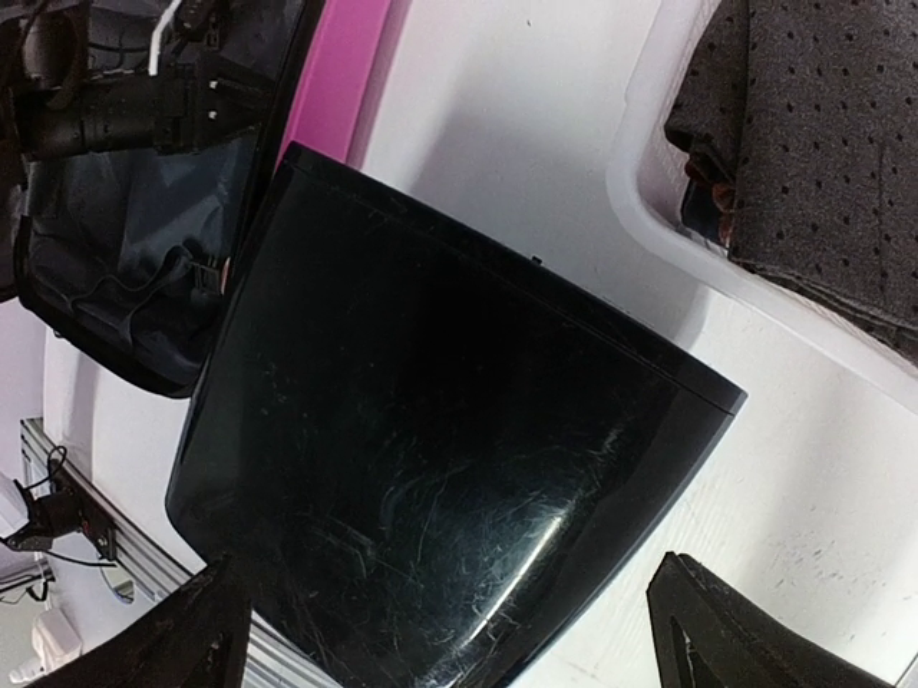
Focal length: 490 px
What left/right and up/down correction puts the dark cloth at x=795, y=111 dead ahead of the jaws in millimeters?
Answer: Roughly 157 mm right and 109 mm up.
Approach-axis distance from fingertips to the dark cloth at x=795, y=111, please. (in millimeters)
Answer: Close to 135 mm.
